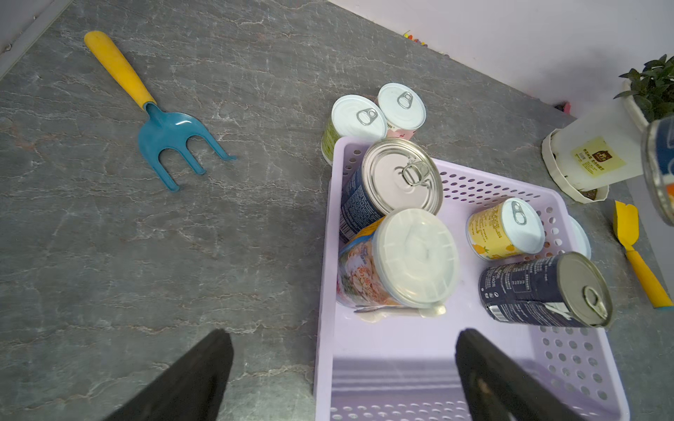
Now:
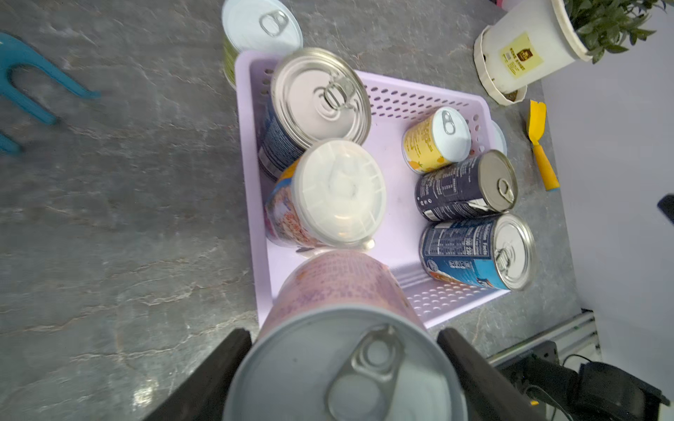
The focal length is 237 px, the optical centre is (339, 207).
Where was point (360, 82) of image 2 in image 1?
[434, 166]
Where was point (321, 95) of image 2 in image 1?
[400, 173]
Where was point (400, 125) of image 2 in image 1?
[465, 208]
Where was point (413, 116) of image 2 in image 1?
[479, 201]
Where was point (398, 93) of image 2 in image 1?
[466, 178]
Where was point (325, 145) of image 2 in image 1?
[405, 211]
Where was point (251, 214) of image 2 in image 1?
[327, 263]
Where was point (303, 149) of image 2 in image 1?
[382, 214]
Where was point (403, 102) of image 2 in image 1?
[470, 187]
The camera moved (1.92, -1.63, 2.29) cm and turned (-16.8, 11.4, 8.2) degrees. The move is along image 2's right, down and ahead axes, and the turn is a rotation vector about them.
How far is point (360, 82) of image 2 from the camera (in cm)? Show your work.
Match in image 1: (434, 166)
Lens distortion: small, but non-square pixels can throw off triangulation
Estimated depth ≈ 20.1 cm
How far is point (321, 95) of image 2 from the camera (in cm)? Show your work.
Match in image 1: (400, 173)
Lens distortion: small, but non-square pixels can throw off triangulation
Estimated depth ≈ 18.6 cm
